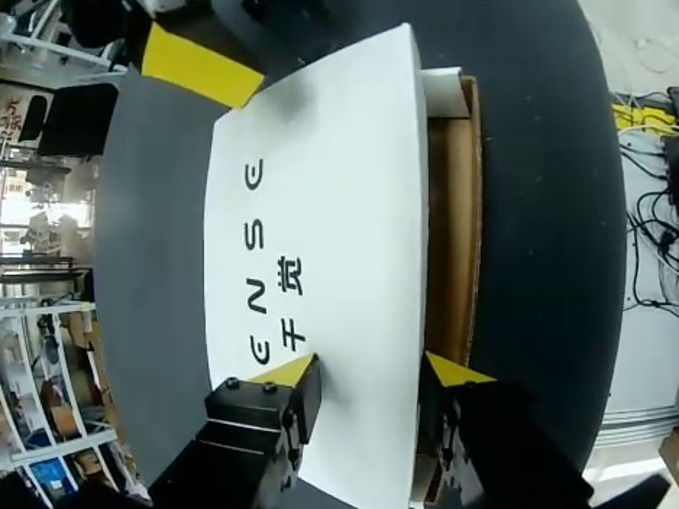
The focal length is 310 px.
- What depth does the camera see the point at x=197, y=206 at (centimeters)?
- 24.9cm
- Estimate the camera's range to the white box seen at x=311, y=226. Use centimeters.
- 11.8cm
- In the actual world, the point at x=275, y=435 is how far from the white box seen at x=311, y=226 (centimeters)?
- 7.7cm
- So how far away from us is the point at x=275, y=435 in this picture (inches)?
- 2.6in
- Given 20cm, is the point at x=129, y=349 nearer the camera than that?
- no
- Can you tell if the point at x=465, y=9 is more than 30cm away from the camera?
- no
